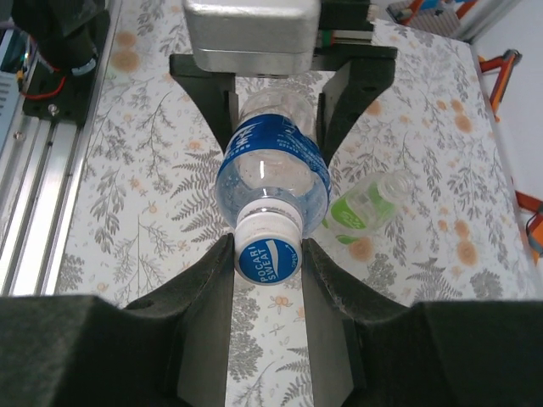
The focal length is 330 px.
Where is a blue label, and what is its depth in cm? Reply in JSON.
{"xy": [268, 260], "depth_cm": 13.9}
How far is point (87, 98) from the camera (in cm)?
43.7
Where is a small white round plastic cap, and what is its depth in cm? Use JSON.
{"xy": [266, 236], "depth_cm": 13.4}
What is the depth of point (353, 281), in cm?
9.5
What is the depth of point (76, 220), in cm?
39.2
